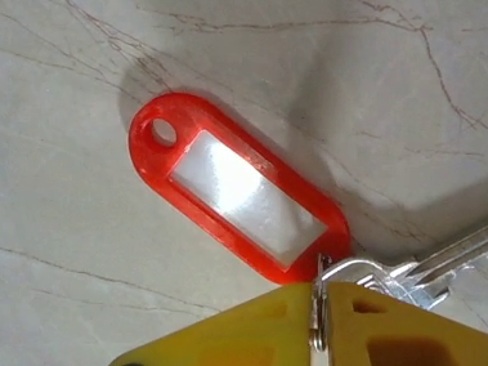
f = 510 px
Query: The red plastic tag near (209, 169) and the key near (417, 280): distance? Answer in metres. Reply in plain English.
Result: Taking depth into account, the red plastic tag near (209, 169) and the key near (417, 280) are 0.046m apart.
